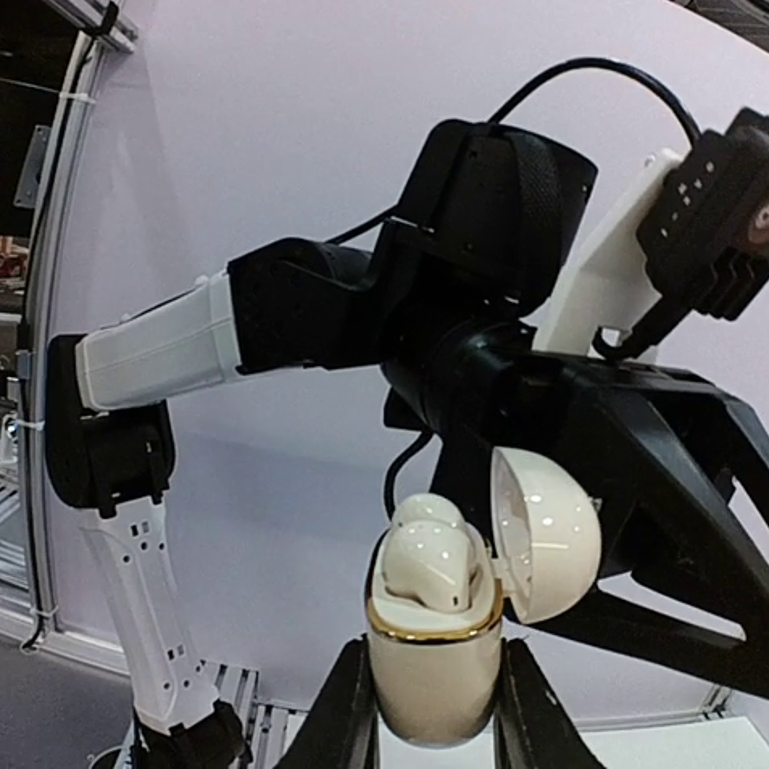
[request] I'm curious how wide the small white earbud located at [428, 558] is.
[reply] Around 1.4 centimeters.
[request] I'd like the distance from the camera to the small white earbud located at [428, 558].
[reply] Around 7.9 centimeters.
